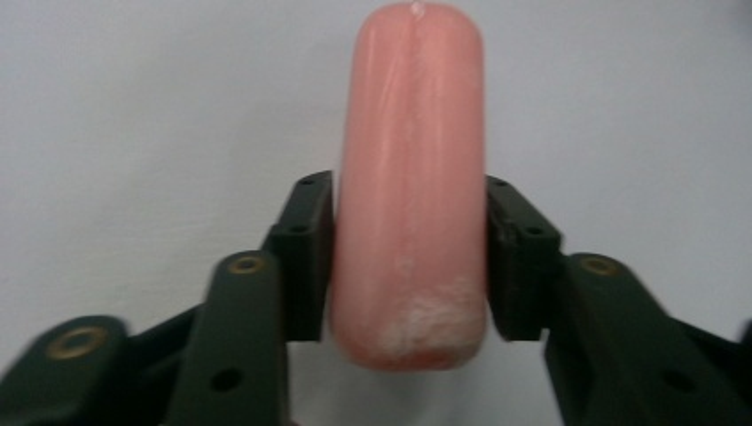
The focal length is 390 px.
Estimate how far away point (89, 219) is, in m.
0.12
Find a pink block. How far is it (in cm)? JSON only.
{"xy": [408, 283], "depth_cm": 7.9}
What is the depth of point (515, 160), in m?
0.14
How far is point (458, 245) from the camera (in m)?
0.08
